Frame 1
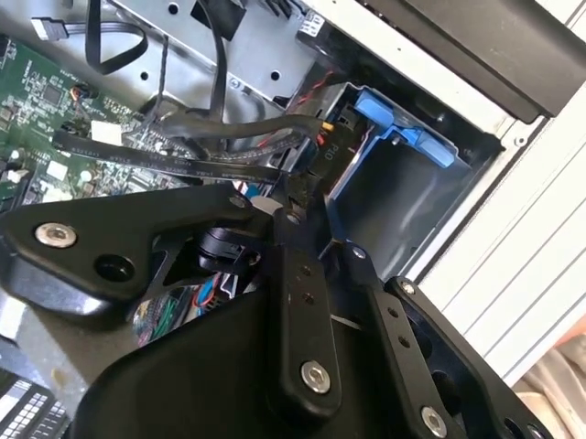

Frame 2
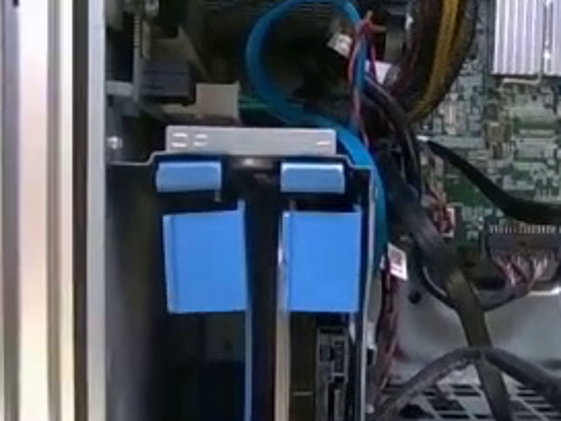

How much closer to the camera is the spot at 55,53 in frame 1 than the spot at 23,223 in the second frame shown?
10.9 cm
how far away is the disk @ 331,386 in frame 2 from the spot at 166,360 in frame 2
10.5 cm
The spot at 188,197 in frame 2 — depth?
21.6 cm
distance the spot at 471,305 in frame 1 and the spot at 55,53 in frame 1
43.1 cm
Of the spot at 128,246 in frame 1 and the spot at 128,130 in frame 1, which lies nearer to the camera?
the spot at 128,246 in frame 1
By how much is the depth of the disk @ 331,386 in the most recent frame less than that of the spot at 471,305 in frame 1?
15.3 cm
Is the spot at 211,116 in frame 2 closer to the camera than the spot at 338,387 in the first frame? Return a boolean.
false
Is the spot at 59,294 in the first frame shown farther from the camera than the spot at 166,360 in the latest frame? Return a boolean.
false
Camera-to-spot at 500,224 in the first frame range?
34.3 cm
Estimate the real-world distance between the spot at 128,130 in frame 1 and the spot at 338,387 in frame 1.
27.1 cm
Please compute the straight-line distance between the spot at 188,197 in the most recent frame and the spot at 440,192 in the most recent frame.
16.1 cm
